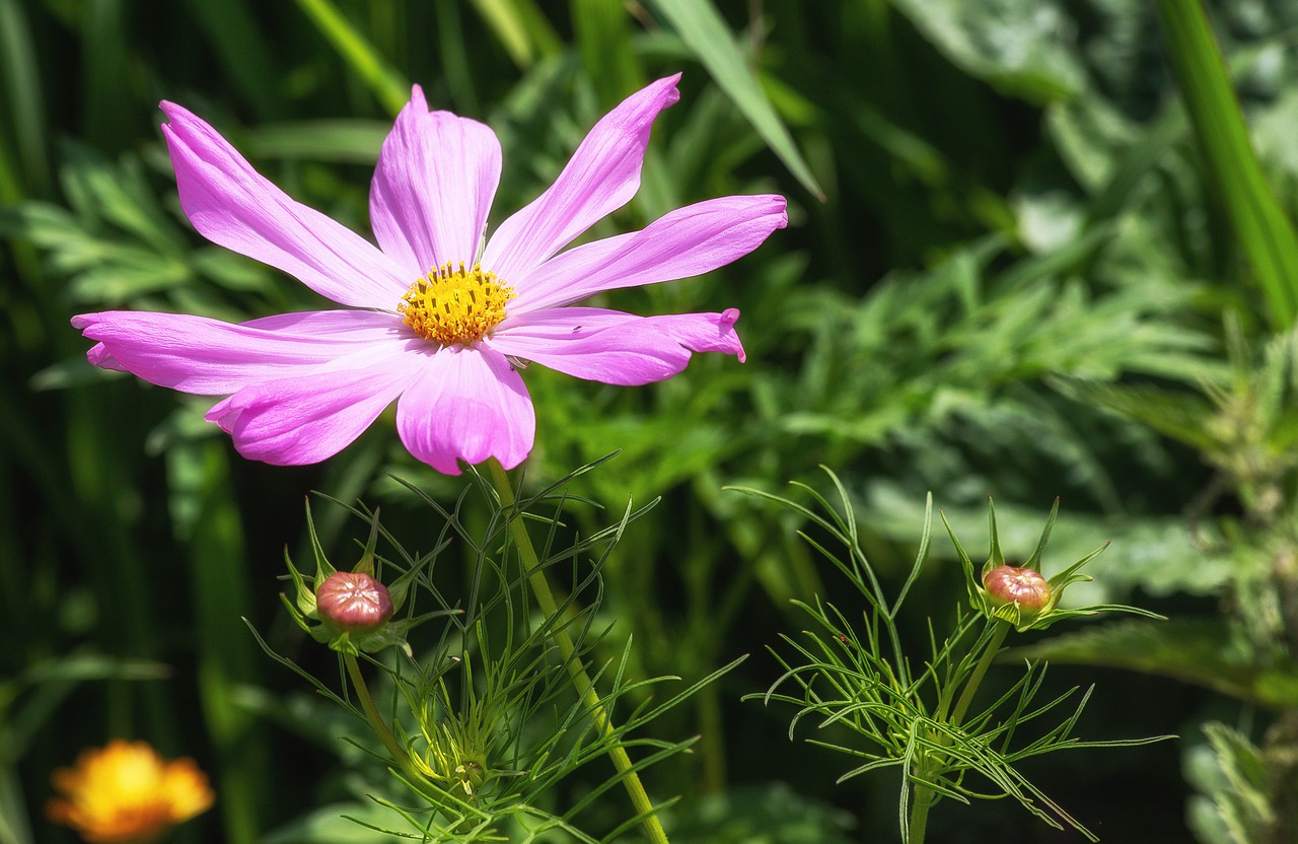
the pink petal at <231, 344> actual length (cm):
3.2
the flower disc florets at <455, 304> overall length (cm):
1.3
the pink cosmos flower at <431, 292> actual length (cm):
7.4
